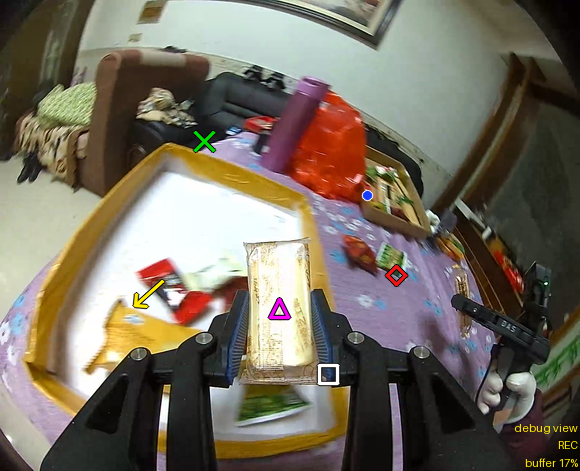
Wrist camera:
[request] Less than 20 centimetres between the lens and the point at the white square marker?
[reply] yes
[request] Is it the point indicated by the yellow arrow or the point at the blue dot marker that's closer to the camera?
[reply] It's the point indicated by the yellow arrow.
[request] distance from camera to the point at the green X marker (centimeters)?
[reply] 127.5 centimetres, roughly.
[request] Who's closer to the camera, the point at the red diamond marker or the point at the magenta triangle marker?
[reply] The point at the magenta triangle marker is nearer.
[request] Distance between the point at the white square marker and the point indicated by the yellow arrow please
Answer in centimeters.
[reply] 15.9 centimetres or so.
